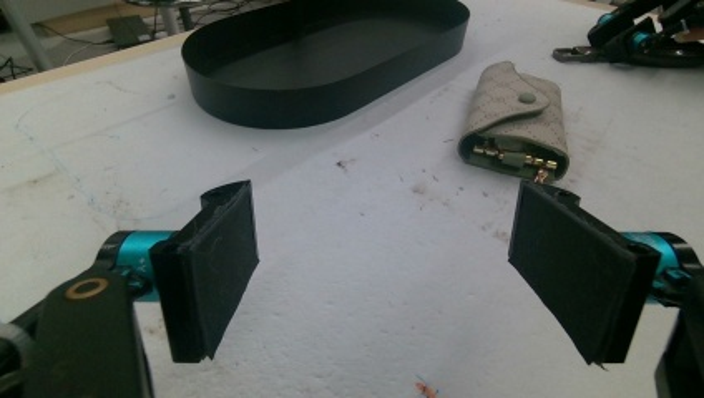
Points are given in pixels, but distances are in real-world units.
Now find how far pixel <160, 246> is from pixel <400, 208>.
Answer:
14.6 cm
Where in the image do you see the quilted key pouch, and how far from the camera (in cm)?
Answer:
<517, 120>, 22.2 cm
